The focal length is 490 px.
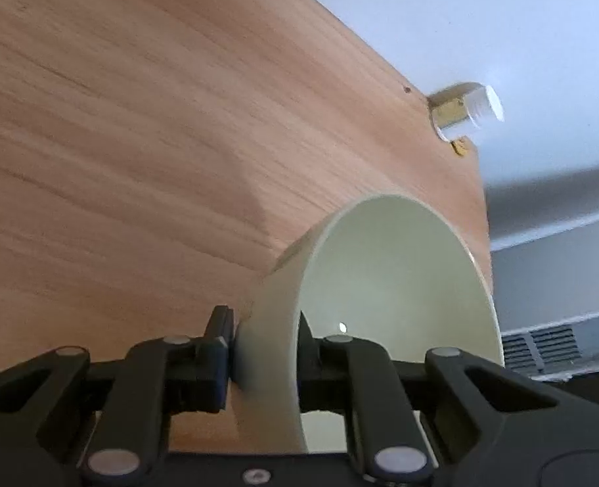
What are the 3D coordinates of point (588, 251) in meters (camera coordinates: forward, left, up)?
(0.634, -0.408, -0.025)

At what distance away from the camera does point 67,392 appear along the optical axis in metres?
0.078

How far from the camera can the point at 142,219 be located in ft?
0.879

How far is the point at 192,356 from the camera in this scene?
10.6 centimetres

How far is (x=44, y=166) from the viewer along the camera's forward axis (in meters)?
0.231

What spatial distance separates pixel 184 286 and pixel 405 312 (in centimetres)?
12.7

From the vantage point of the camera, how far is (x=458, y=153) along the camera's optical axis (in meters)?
0.585

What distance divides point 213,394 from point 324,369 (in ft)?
0.078

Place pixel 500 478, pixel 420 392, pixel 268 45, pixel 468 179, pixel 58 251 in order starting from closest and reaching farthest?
pixel 500 478 < pixel 420 392 < pixel 58 251 < pixel 268 45 < pixel 468 179

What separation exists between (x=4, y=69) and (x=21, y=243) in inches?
3.70

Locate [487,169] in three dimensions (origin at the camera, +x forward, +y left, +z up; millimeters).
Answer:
(677, -266, 97)

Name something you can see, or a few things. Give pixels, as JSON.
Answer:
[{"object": "pale green bowl", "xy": [390, 274]}]

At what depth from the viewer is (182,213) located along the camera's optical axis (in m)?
0.288

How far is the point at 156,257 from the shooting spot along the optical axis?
26.8 cm

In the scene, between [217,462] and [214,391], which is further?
[214,391]

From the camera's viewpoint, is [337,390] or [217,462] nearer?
[217,462]

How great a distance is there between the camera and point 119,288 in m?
0.249

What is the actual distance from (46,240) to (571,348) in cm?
66.0
